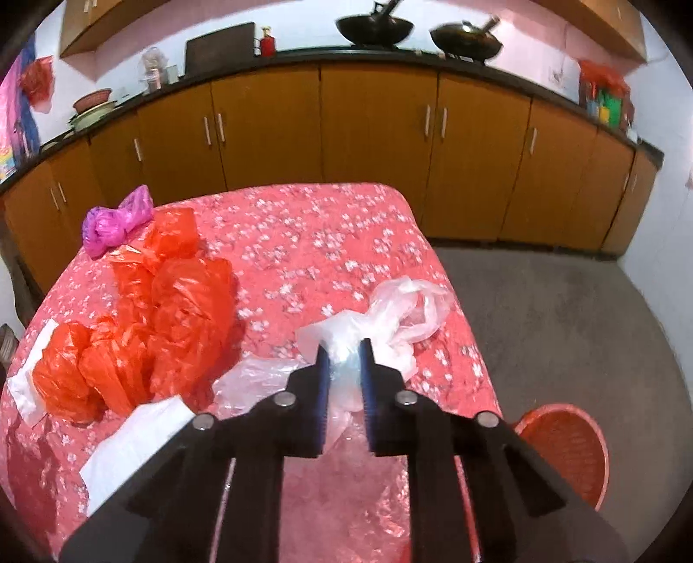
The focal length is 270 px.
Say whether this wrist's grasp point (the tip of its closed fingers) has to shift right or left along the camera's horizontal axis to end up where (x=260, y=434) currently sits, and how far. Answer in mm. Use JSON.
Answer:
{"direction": "left", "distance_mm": 24}

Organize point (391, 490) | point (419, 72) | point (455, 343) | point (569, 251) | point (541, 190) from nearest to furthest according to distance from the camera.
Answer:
point (391, 490)
point (455, 343)
point (419, 72)
point (541, 190)
point (569, 251)

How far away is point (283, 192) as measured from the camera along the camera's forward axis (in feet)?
1.169

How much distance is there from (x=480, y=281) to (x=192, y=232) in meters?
1.023

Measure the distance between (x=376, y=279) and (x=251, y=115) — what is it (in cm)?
84.3

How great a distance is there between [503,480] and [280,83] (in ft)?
3.180

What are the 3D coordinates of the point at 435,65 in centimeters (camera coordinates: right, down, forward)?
(28.6, -69.4, 60.1)

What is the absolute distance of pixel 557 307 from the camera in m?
0.846

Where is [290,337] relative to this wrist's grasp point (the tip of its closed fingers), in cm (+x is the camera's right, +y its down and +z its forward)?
(-4.0, 0.3, 5.6)

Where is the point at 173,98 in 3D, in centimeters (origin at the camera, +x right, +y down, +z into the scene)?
(-64.0, -68.2, 65.2)

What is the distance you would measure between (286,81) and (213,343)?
2.869 ft

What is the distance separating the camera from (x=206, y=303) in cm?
13.9

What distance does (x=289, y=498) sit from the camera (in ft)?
0.340

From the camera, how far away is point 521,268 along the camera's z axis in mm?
1025

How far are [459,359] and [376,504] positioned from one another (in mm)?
111

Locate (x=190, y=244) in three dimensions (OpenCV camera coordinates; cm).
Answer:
(-14.5, -3.6, 21.8)

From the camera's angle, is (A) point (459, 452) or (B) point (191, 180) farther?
(B) point (191, 180)

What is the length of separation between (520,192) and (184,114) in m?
1.362

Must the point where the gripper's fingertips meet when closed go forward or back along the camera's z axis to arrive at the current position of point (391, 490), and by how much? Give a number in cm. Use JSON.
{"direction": "back", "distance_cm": 2.2}

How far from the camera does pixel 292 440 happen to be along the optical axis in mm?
63

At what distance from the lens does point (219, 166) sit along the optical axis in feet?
2.837

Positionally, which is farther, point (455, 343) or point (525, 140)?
point (525, 140)

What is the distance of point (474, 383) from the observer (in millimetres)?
155

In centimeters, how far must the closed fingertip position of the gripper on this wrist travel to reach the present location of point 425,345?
7.4

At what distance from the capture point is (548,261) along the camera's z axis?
1.062 m

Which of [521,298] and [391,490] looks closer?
[391,490]

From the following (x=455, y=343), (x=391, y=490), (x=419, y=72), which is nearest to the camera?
(x=391, y=490)
